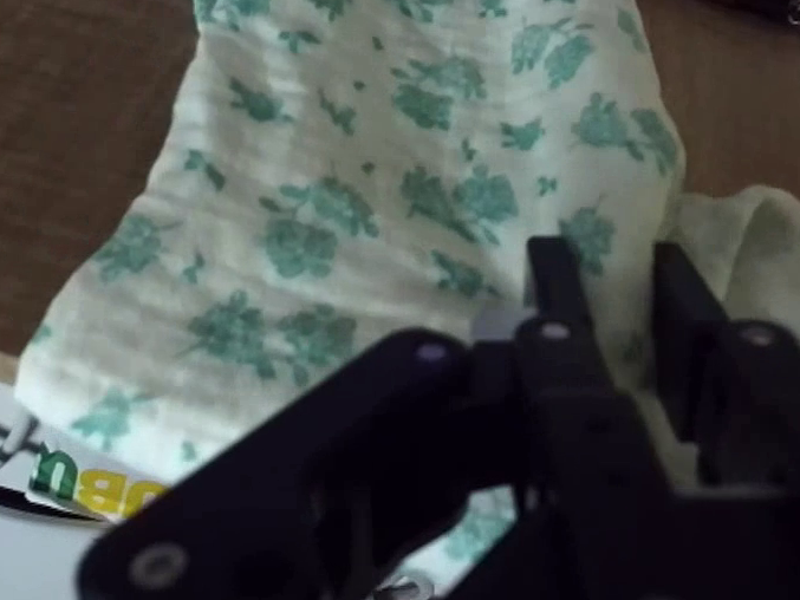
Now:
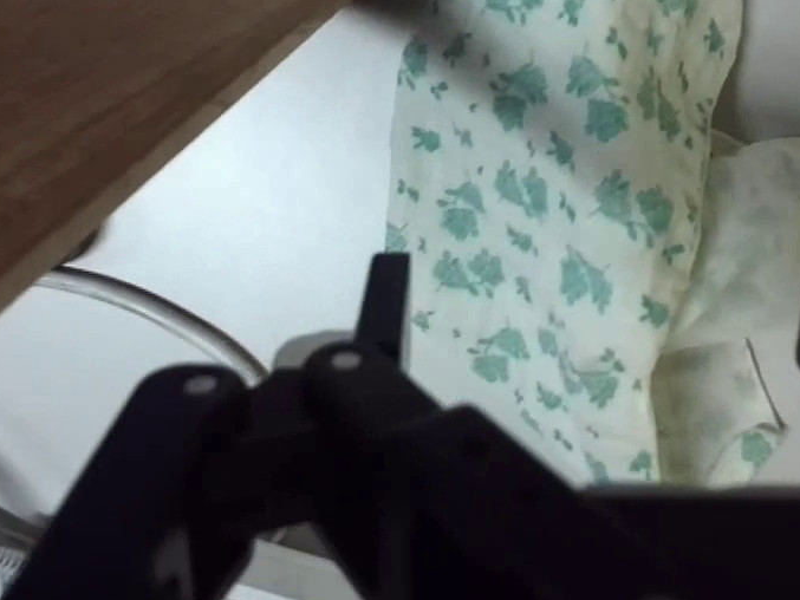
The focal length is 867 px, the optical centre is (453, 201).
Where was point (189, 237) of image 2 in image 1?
hidden
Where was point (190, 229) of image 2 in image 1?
hidden
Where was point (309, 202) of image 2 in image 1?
hidden
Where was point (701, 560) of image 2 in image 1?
on the gripper
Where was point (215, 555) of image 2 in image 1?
on the gripper
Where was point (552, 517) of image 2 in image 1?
on the gripper
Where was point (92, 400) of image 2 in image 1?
hidden
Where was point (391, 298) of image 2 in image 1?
on the gripper
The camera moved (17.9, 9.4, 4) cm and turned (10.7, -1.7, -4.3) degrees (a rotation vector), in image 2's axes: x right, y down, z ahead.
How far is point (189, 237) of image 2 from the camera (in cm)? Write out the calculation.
Match in image 1: hidden, so can't triangulate
Depth by eye ≈ 35.6 cm
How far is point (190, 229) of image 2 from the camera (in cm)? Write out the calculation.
Match in image 1: hidden, so can't triangulate
Depth by eye ≈ 35.5 cm
